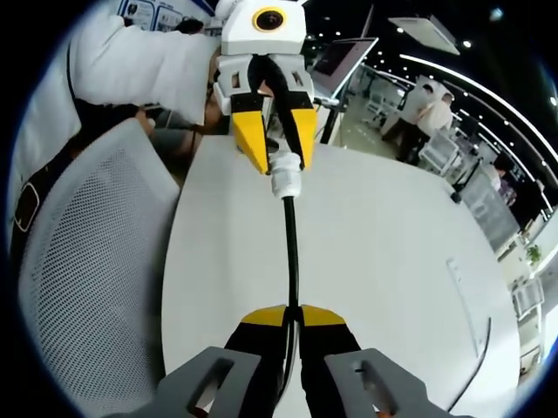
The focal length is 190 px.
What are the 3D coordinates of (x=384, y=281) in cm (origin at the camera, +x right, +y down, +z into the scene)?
(16.1, 10.7, 26.1)

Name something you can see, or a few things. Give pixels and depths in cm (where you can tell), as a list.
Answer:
- cable [291, 243]
- gland [286, 179]: 11.6 cm

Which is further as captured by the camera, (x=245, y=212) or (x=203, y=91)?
(x=245, y=212)

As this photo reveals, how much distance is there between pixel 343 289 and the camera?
241 millimetres

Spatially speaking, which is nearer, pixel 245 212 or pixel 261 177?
pixel 245 212

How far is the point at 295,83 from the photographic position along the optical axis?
0.429ft

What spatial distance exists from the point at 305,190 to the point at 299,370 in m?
0.312

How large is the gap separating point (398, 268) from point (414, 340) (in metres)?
0.138

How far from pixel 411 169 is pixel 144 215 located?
86.9cm

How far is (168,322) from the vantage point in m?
0.160

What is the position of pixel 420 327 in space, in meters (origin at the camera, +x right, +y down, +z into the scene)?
(0.228, 0.188, 0.208)

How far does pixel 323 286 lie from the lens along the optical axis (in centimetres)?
24.0

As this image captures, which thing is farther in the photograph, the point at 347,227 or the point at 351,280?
the point at 347,227

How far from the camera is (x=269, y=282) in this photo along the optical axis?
0.228 meters

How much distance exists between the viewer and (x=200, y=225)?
25.9cm

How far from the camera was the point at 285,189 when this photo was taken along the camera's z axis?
0.376ft

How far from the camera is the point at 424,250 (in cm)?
33.1

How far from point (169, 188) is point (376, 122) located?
4.526 m
